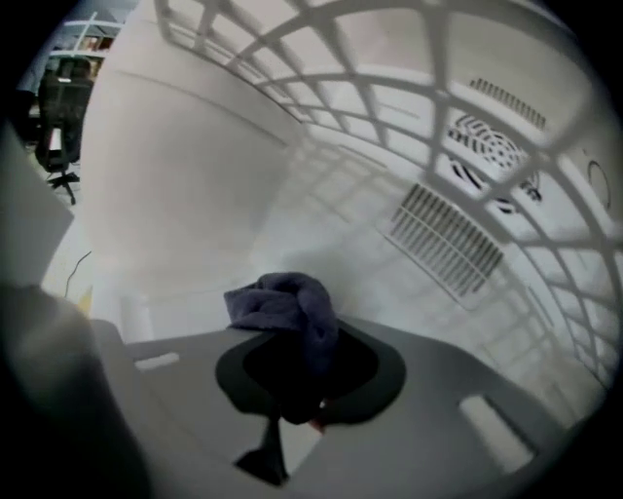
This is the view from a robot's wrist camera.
Compute the norm of the vector from the spot at [340, 233] to the slotted vent @ [447, 240]. I need it in centimeters. Just the number. 8.1
How far away does the spot at [340, 233] sit from the point where this was shot? I need it in centimeters. Just the number. 12.4
The spot at [310, 158] from the spot at [325, 172], distance? I need it in centimeters. Just the number. 2.7
how far away is the slotted vent @ [447, 240] from the camera in this shot
I need it in centimeters. Just the number. 7.8
What's the range from the camera to the spot at [306, 188]? I need it in centimeters. Just the number. 14.1
distance camera the spot at [310, 158]
I need it in centimeters. Just the number. 13.8
Is the spot at [325, 172] farther from the camera than the spot at [420, 298], or is it the other way around? spot at [325, 172]
camera to the spot at [385, 323] distance pls
I need it in centimeters. Just the number. 10.4
